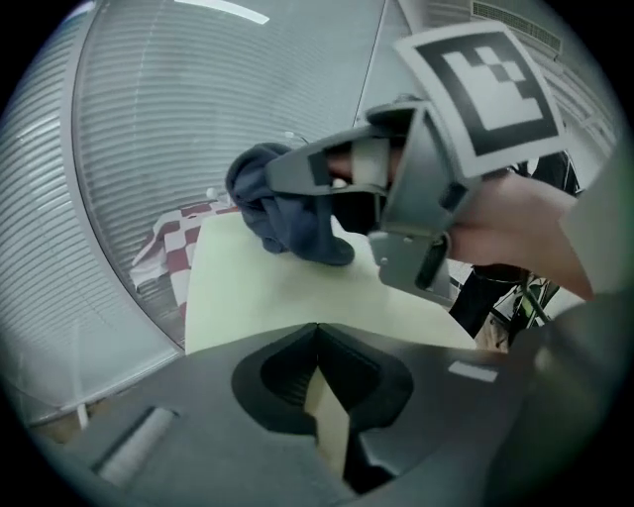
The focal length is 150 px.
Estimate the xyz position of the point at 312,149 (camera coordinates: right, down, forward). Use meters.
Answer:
(-0.003, -0.074, 0.095)

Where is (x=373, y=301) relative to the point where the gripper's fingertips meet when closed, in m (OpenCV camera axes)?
(0.053, -0.001, 0.037)

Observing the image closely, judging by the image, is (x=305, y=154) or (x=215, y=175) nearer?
(x=305, y=154)

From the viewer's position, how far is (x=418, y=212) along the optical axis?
0.067m

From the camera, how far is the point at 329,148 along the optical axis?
0.296 feet

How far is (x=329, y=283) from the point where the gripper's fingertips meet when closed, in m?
0.048

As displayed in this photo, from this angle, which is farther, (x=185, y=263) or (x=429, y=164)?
(x=185, y=263)

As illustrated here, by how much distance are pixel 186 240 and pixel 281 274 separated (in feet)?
0.795

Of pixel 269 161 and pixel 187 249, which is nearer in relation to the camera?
pixel 269 161

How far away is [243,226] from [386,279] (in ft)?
0.615

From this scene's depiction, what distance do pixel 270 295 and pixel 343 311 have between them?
0.220 feet

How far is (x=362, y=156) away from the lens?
85mm

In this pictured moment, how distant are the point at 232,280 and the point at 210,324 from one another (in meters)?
0.046

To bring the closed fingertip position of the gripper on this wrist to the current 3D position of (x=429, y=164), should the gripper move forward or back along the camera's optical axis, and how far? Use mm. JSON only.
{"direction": "back", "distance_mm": 54}

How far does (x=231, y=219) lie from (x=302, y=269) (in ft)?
0.445

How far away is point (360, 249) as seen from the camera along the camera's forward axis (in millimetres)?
218

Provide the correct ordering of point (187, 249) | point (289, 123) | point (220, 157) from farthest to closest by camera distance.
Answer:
point (289, 123) > point (220, 157) > point (187, 249)

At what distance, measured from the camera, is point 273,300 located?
124 mm

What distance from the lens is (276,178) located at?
122 millimetres

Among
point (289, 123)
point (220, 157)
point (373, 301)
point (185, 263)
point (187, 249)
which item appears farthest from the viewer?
point (289, 123)

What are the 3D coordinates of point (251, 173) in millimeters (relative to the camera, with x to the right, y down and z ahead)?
(-64, -77, 131)

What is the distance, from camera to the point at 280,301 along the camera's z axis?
0.409ft

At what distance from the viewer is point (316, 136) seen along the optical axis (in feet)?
1.862

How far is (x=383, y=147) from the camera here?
0.242ft

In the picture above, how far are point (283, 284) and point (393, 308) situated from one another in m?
0.117

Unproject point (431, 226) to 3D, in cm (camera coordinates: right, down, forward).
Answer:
(6.1, -1.3, 6.7)

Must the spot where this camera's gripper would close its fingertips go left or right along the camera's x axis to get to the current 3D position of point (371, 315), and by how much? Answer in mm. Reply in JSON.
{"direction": "right", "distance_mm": 46}
